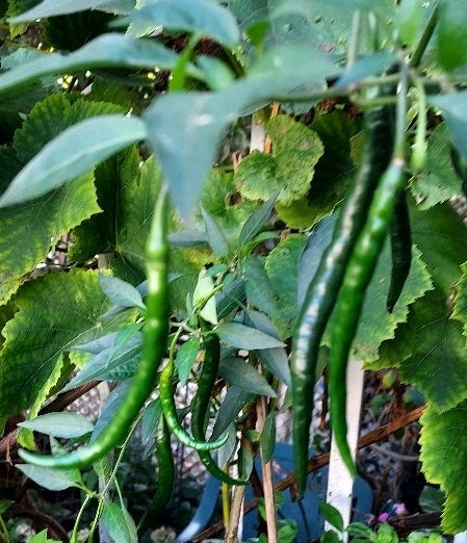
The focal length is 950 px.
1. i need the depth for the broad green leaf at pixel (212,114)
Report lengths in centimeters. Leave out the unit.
34
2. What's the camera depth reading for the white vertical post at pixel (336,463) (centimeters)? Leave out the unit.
80
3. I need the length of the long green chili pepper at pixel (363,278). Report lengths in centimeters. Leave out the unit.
16
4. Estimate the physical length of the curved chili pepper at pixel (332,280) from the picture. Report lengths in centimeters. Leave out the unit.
17
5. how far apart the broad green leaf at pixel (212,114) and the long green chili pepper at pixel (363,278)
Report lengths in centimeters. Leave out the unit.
9
